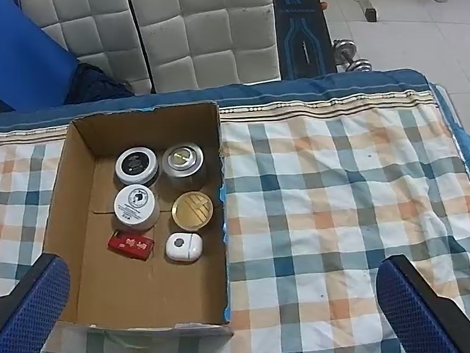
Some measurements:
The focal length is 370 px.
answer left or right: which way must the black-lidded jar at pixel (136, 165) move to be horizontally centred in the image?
right

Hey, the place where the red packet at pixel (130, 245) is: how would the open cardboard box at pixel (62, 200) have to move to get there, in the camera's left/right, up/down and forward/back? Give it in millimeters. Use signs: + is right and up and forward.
[+102, -73, +27]

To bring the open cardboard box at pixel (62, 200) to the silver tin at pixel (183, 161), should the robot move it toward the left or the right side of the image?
right

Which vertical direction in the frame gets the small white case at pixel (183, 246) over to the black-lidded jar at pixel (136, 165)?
up

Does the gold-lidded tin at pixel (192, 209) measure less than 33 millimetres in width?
no

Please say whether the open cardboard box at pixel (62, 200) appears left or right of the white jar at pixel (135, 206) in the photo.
left

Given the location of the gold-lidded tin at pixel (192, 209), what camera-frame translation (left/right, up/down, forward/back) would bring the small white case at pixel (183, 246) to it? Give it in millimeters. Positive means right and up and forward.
[+12, +53, +27]

